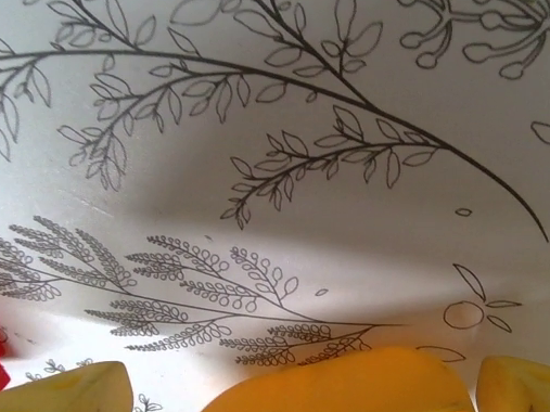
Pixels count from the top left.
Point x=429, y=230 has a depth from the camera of 8.2 cm.
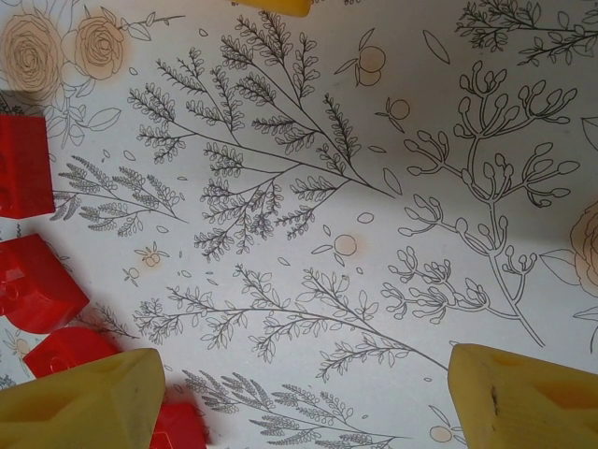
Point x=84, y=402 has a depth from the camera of 6.4 cm.
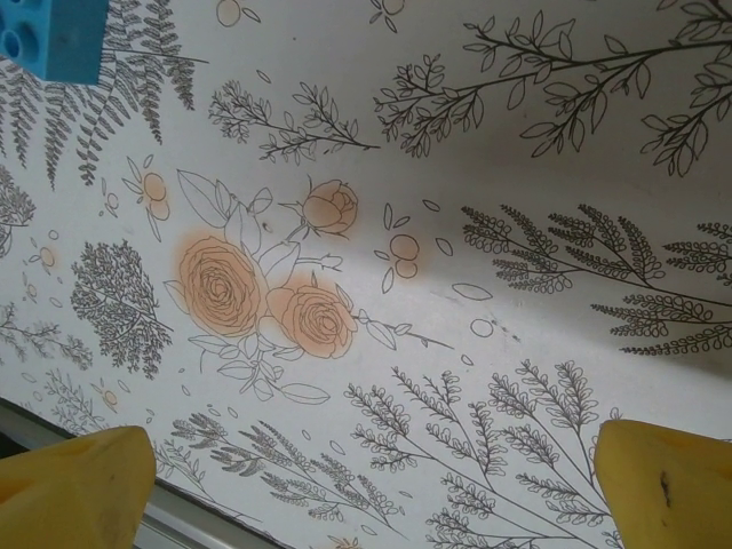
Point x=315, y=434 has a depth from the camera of 16.8 cm.
